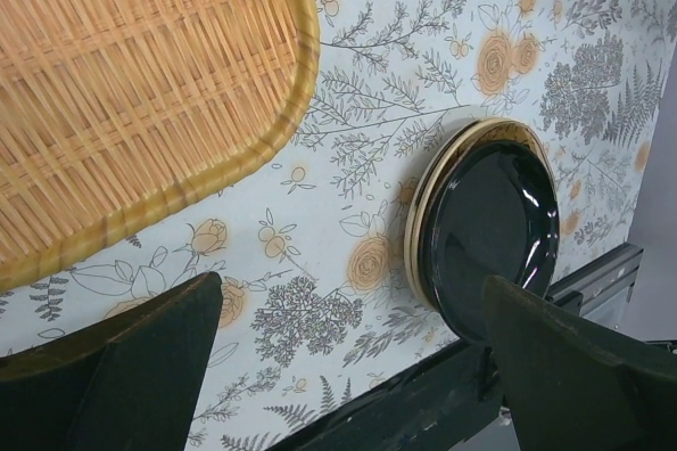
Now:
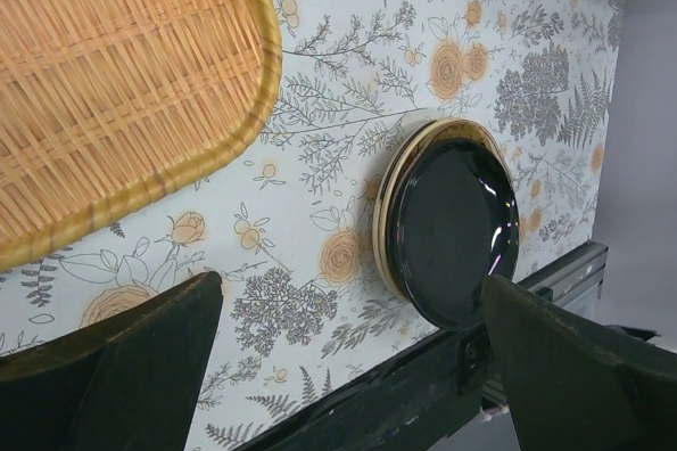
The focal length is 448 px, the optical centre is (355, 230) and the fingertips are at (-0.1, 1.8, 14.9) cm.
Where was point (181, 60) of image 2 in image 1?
[207, 55]
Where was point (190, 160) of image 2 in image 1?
[214, 167]
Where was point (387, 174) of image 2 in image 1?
[425, 178]
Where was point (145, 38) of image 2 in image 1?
[167, 29]
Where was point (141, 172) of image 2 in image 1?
[160, 181]
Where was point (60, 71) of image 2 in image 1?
[73, 67]
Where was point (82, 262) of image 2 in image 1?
[95, 274]
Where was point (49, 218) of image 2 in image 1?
[59, 234]
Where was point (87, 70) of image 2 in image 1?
[102, 66]
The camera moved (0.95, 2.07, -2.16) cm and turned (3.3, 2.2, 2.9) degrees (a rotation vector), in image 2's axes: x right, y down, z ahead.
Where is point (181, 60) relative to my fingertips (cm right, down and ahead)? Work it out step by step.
In image 1: (207, 55)
Lens distortion: small
With the camera's turn undone = (207, 55) rotated by (-3.3, -2.2, -2.9) degrees = (183, 90)
Shift in y = 90 - 60 = 30 px
Pixels from centre = 90 - 230 = -140 px
Depth = (focal length * move down - pixels from centre * move ahead) / shift = (448 * 2.07 - (-140) * (-2.16)) / 30 = (927.36 - 302.4) / 30 = 624.96 / 30 = 20.8 cm
Right of the camera = (x - centre x) * depth / focal length = (181 - 355) * 20.8 / 448 = -8.1 cm
Down from the camera = (y - centre y) * depth / focal length = (60 - 230) * 20.8 / 448 = -7.9 cm
Offset = (right, down, depth) - fingertips = (-8.1, -7.9, 20.8) - (-0.1, 1.8, 14.9) = (-8.0, -9.7, 5.9) cm
Between the fingers? no
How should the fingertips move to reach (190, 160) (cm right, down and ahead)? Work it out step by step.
In image 1: (214, 167)
Lens distortion: small
With the camera's turn undone = (214, 167) rotated by (-3.3, -2.2, -2.9) degrees = (193, 200)
Shift in y = 200 - 160 = 40 px
Pixels from centre = 200 - 230 = -30 px
Depth = (focal length * move down - pixels from centre * move ahead) / shift = (448 * 2.07 - (-30) * (-2.16)) / 40 = (927.36 - 64.8) / 40 = 862.56 / 40 = 21.6 cm
Right of the camera = (x - centre x) * depth / focal length = (190 - 355) * 21.6 / 448 = -8.0 cm
Down from the camera = (y - centre y) * depth / focal length = (160 - 230) * 21.6 / 448 = -3.4 cm
Offset = (right, down, depth) - fingertips = (-8.0, -3.4, 21.6) - (-0.1, 1.8, 14.9) = (-7.9, -5.2, 6.7) cm
Between the fingers? no
